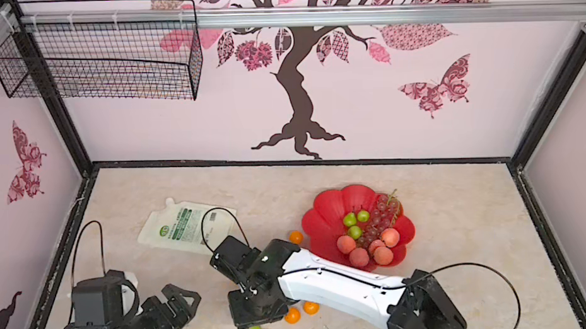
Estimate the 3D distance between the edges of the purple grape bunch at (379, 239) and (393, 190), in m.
0.125
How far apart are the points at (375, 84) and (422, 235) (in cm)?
38.0
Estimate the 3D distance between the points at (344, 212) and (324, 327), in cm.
29.8
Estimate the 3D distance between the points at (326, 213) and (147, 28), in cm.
56.6
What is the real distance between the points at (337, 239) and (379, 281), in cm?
44.2
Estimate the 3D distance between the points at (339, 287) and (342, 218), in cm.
50.2
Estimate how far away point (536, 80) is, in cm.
112.2
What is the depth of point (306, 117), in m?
1.179
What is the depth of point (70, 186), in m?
1.214
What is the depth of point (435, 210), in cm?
113.2
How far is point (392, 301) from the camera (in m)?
0.565
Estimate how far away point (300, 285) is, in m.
0.643
